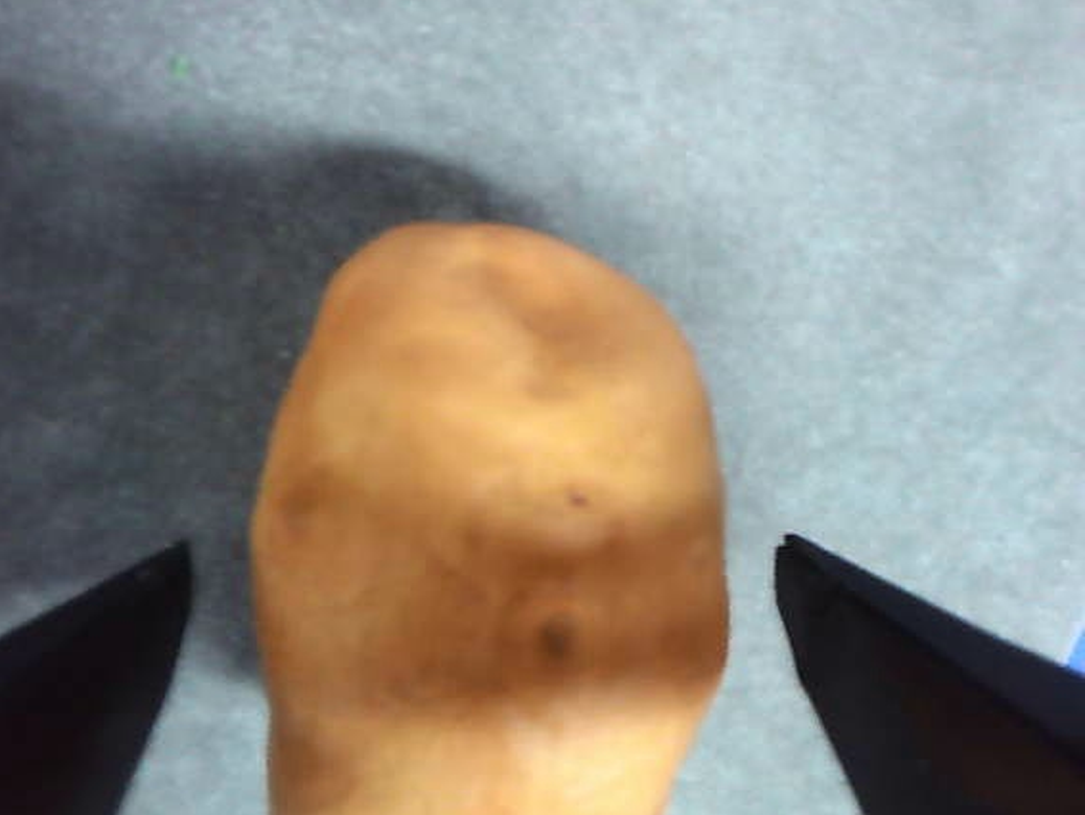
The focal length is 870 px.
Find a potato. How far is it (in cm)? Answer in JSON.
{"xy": [491, 545], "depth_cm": 9.2}
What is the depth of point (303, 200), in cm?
13.3
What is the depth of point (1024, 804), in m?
0.08
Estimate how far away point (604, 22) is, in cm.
13.3
